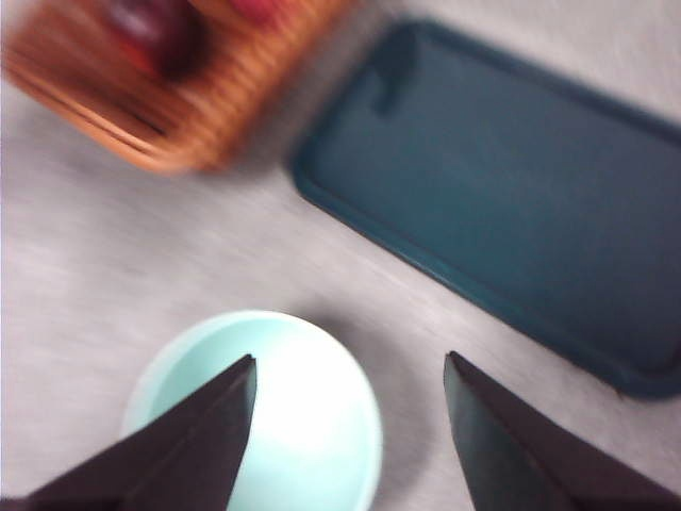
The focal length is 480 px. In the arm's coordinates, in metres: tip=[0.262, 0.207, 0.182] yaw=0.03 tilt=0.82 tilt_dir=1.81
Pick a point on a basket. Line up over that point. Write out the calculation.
Basket: at (160, 96)
Spot straight below the gripper: (408, 426)
Offset right in the picture ≈ -0.173 m
Offset up in the picture ≈ 0.232 m
Picture right, in the arm's axes = (cos(yaw), sin(yaw)) = (cos(0.03), sin(0.03)) = (1.000, 0.030)
Picture up, in the arm's axes = (-sin(yaw), cos(yaw)) = (-0.030, 1.000)
Move = offset right × picture right + offset up × picture up = -0.173 × (1.000, 0.030) + 0.232 × (-0.030, 1.000) = (-0.180, 0.227) m
Goal = tip + move = (0.262, 0.207) + (-0.180, 0.227) = (0.082, 0.434) m
Distance to move = √((-0.180)² + 0.227²) = 0.290 m
Lined up before moving (within 0.02 m)? 0.290 ≥ 0.02, so no
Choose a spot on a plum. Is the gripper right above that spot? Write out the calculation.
Plum: at (158, 30)
Spot straight below the gripper: (408, 426)
Offset right in the picture ≈ -0.148 m
Offset up in the picture ≈ 0.241 m
Picture right, in the arm's axes = (cos(yaw), sin(yaw)) = (cos(0.03), sin(0.03)) = (1.000, 0.030)
Picture up, in the arm's axes = (-sin(yaw), cos(yaw)) = (-0.030, 1.000)
Move = offset right × picture right + offset up × picture up = -0.148 × (1.000, 0.030) + 0.241 × (-0.030, 1.000) = (-0.155, 0.237) m
Goal = tip + move = (0.262, 0.207) + (-0.155, 0.237) = (0.107, 0.444) m
Distance to move = √((-0.155)² + 0.237²) = 0.283 m
Lined up (within 0.02 m)? 0.283 ≥ 0.02, so no
